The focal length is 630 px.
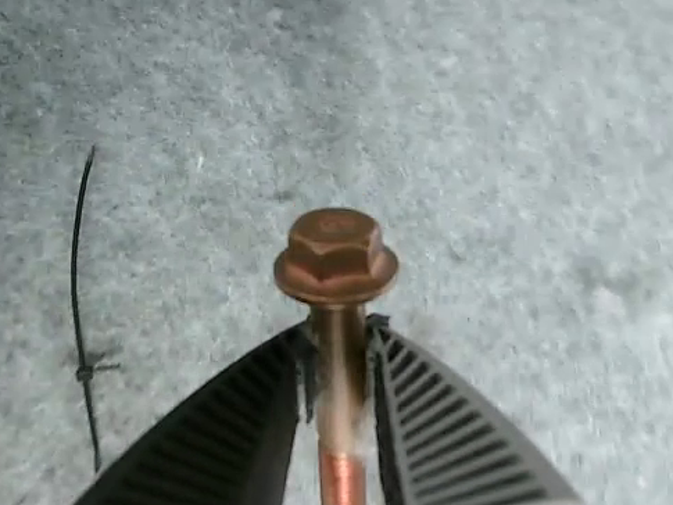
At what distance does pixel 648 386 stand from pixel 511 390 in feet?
0.240

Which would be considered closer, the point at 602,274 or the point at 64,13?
the point at 64,13

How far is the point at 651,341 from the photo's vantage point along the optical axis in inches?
11.23

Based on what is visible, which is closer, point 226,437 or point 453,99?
point 226,437

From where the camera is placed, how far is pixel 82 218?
0.684 feet

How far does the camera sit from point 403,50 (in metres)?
0.241

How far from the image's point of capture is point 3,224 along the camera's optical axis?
0.201 metres

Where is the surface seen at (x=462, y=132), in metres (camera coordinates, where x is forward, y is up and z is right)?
(0.251, 0.048, 0.051)

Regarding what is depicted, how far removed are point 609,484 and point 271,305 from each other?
0.175 meters

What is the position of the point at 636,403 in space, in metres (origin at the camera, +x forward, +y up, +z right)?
(0.283, -0.068, 0.135)

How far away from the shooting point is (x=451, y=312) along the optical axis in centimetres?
25.1

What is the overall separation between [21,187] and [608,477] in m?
0.264

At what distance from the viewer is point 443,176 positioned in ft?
0.815

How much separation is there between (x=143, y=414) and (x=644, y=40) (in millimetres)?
259

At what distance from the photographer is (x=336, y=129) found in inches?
9.19

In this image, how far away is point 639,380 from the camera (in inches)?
11.15

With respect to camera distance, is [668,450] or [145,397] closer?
[145,397]
